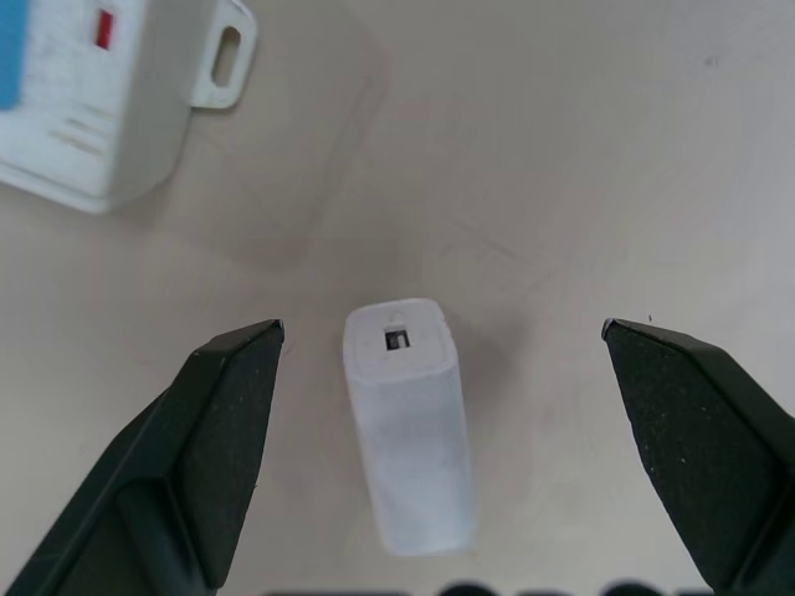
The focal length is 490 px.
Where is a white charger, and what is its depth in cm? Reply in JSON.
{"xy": [408, 427], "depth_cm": 10.1}
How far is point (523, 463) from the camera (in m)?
0.14
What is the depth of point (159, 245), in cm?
10.7
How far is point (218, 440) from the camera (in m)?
0.07
